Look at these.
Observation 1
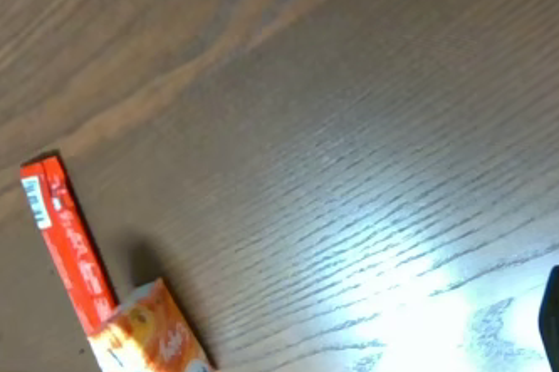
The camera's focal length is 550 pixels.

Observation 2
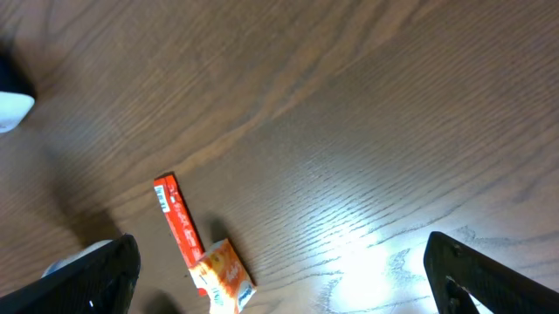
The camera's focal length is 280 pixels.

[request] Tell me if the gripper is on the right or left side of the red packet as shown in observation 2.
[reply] right
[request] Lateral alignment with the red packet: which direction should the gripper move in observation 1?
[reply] left
